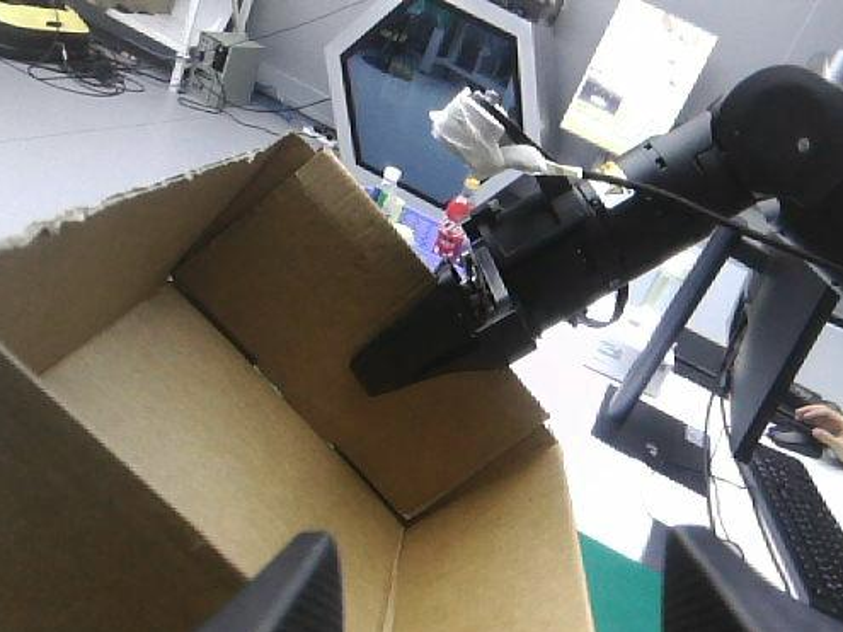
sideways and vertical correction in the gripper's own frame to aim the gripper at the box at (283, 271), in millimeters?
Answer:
left: 104; down: 32
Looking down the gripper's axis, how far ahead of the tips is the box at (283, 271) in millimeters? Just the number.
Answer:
307
